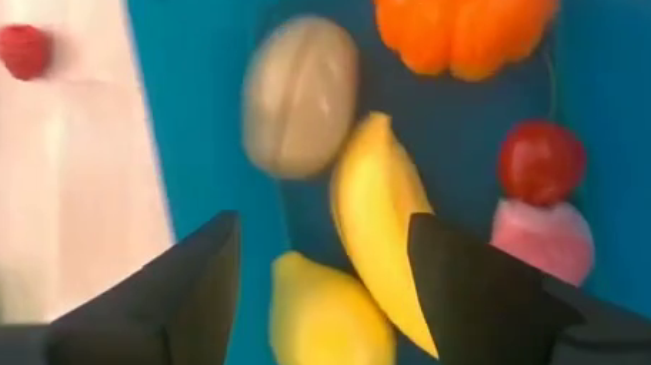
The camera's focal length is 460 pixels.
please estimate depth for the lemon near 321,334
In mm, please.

160 millimetres from the camera.

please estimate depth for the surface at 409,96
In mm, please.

174 millimetres from the camera.

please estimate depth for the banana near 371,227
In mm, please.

154 millimetres from the camera.

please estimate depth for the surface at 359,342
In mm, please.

160 millimetres from the camera.

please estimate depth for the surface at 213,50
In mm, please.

156 millimetres from the camera.

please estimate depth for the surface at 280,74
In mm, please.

149 millimetres from the camera.

